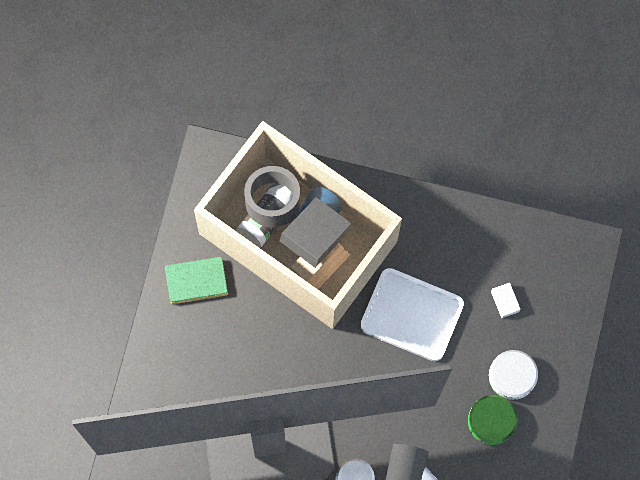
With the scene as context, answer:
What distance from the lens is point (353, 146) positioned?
4.312 meters

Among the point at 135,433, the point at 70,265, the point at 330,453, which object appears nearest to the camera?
the point at 135,433

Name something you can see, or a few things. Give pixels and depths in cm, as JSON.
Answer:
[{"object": "sponge", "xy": [196, 280], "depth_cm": 332.8}, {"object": "monitor", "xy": [266, 424], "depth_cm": 300.9}]

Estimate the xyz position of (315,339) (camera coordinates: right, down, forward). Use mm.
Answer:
(-8, 179, 3329)

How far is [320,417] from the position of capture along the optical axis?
3.097m

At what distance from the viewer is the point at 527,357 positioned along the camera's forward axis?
10.791 ft

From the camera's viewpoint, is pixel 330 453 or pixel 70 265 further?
pixel 70 265

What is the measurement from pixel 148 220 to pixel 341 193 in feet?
3.532

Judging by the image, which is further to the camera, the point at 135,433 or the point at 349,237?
the point at 349,237

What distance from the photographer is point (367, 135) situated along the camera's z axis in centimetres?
431.9

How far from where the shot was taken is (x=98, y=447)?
10.019 ft

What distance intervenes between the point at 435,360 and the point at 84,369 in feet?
3.737

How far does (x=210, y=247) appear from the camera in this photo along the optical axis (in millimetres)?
3368

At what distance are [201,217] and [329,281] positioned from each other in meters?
0.281

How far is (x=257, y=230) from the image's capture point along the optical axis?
326.9cm

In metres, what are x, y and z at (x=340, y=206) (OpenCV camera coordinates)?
(0.036, -0.060, 3.300)

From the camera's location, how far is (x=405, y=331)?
10.928 ft

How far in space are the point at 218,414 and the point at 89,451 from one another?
1294 mm
